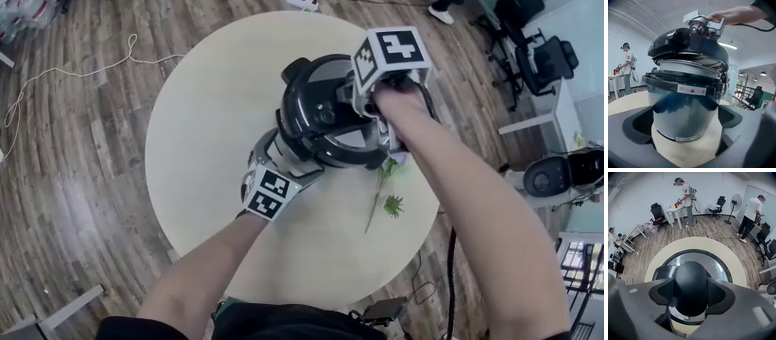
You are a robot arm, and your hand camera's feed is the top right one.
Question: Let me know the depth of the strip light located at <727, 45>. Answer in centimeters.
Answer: around 193.4 centimeters

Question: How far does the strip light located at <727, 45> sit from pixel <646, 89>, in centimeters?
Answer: around 473.4 centimeters

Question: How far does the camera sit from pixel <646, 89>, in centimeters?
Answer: around 182.8 centimeters

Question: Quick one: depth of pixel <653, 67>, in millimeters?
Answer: around 2446 millimeters

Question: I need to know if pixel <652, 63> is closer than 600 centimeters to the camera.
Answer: yep

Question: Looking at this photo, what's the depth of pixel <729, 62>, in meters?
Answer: around 3.143 meters

